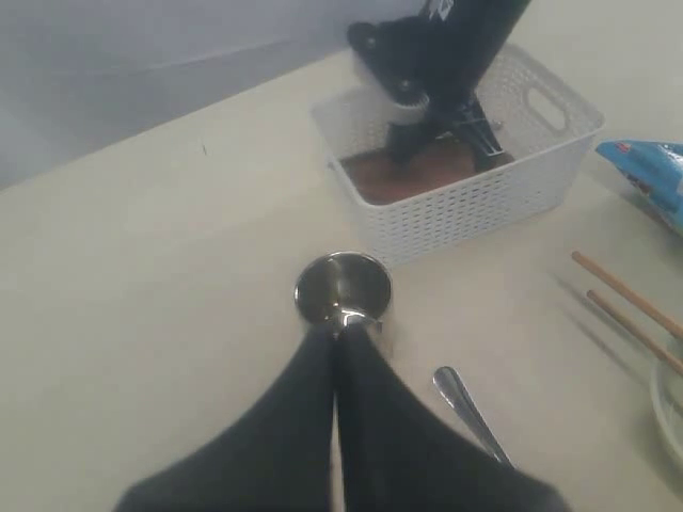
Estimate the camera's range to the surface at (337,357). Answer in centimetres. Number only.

9.9

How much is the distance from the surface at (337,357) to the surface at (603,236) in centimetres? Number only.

36.7

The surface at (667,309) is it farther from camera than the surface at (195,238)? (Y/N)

N

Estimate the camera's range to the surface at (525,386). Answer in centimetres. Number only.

34.0

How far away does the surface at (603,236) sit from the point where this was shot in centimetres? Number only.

40.5

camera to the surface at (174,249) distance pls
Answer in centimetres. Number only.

42.1

